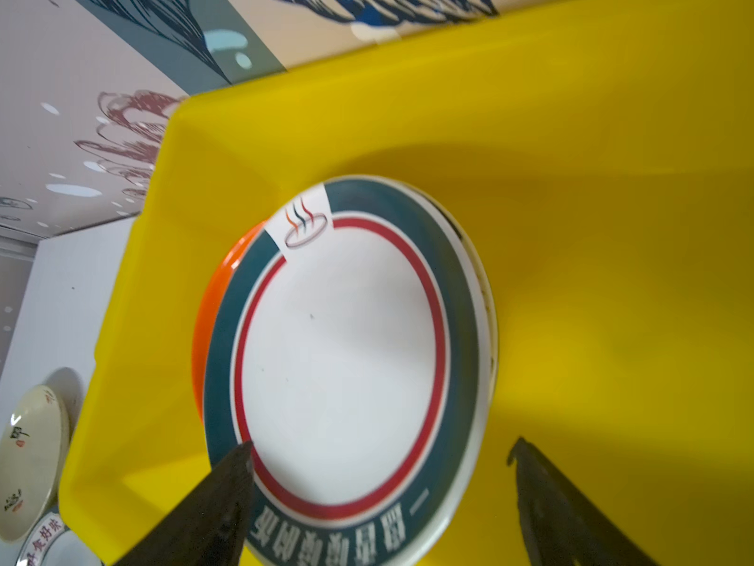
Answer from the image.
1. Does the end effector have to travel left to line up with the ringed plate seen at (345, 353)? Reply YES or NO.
YES
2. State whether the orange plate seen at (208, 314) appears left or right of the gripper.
Left
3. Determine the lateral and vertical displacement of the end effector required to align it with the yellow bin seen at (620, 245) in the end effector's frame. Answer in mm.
Right 123 millimetres / up 28 millimetres
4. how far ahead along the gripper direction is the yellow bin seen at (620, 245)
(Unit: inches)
3.8 inches
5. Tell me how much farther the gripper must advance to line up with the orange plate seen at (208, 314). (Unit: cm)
11.7 centimetres
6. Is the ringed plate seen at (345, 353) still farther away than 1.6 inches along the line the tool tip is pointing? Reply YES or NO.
YES
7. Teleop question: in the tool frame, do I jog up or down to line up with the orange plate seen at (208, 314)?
Down
